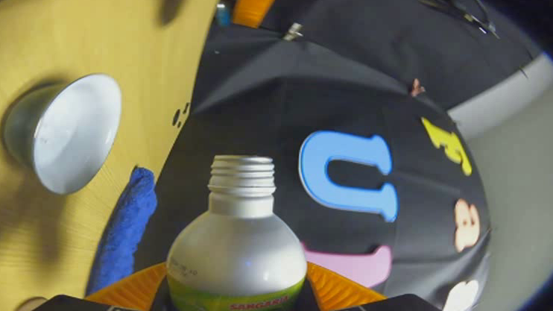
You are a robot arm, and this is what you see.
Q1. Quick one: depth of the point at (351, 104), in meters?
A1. around 0.686 m

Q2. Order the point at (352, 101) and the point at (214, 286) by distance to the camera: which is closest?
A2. the point at (214, 286)

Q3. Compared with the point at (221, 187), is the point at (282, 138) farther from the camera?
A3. yep

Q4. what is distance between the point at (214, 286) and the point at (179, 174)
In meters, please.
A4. around 0.556 m

